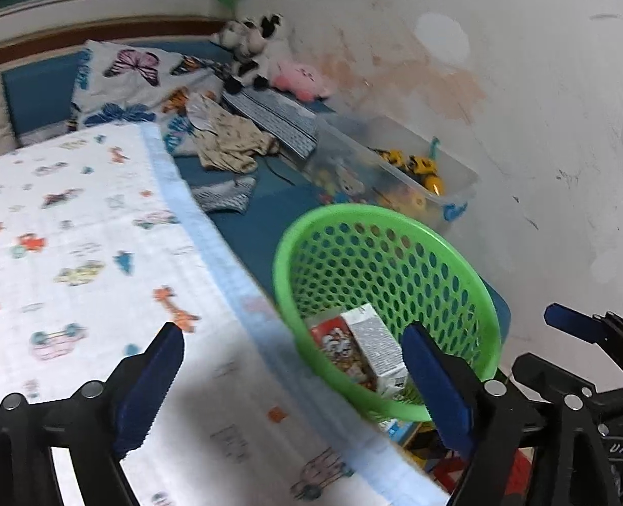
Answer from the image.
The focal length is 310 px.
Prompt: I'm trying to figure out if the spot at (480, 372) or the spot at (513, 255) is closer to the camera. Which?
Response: The spot at (480, 372)

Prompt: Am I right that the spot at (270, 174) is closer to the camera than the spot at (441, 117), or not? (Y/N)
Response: N

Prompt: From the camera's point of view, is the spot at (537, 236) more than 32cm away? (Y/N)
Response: Y

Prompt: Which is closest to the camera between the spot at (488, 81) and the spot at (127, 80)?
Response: The spot at (488, 81)

